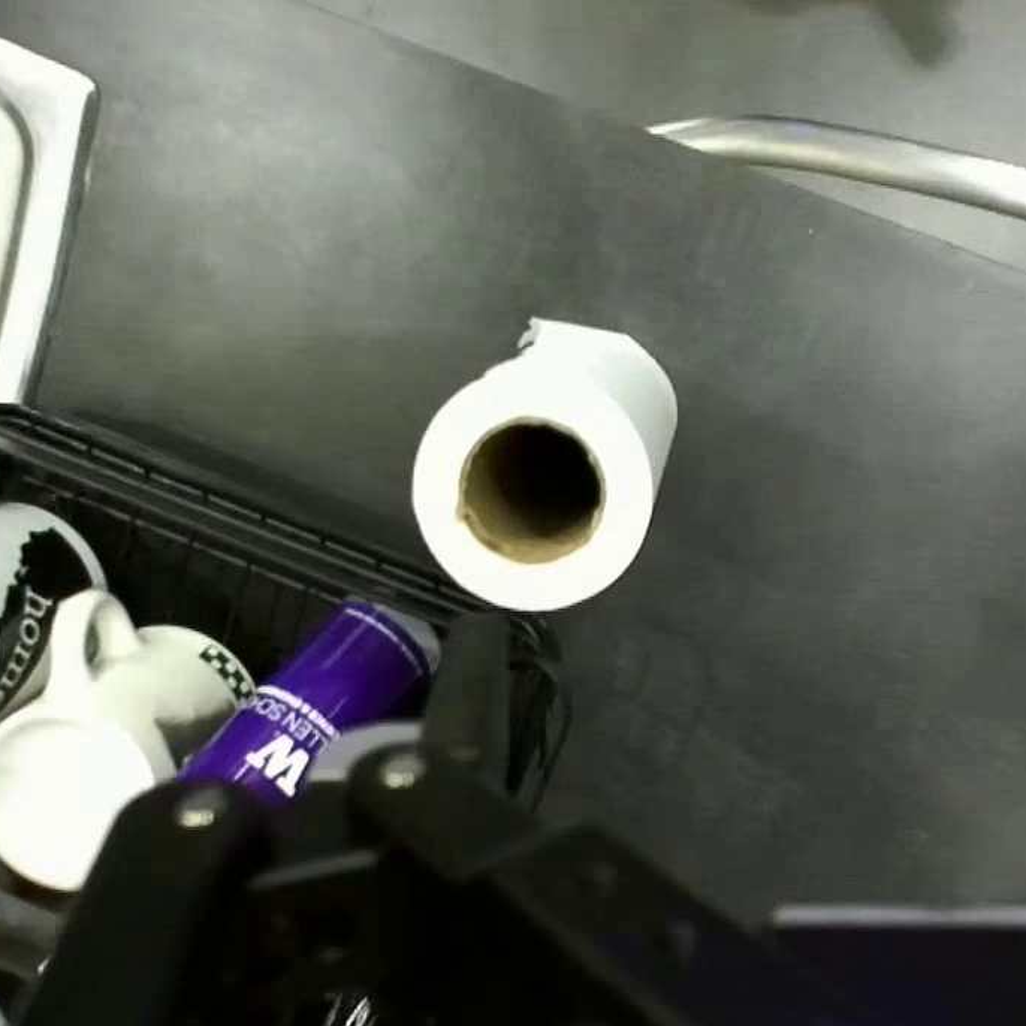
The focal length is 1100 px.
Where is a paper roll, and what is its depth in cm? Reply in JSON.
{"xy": [528, 488], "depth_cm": 32.6}
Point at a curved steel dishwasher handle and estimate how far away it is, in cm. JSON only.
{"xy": [895, 162], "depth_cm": 53.8}
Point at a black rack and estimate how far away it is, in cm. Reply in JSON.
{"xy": [217, 566], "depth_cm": 50.6}
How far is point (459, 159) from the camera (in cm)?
48.0
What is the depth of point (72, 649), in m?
0.433
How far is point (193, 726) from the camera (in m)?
0.443
